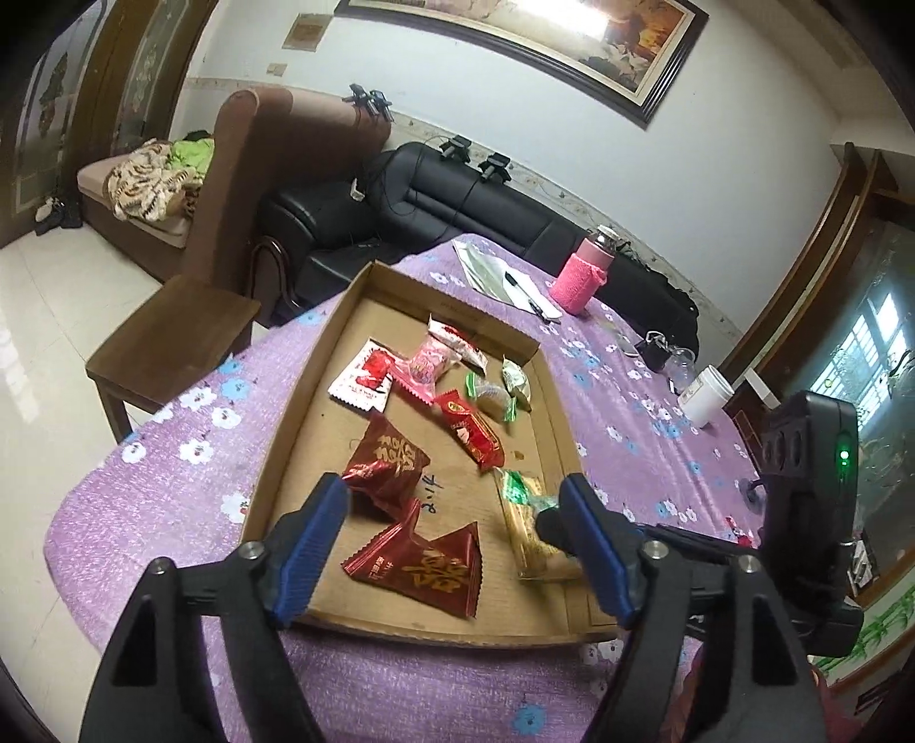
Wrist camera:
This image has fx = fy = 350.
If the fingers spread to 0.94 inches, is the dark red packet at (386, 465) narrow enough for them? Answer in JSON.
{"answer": false}
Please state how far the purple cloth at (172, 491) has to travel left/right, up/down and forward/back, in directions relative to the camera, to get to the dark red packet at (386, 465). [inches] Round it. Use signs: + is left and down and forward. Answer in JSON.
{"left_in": -4, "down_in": 0, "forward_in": 2}
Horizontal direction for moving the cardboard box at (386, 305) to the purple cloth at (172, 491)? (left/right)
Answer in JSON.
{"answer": "left"}
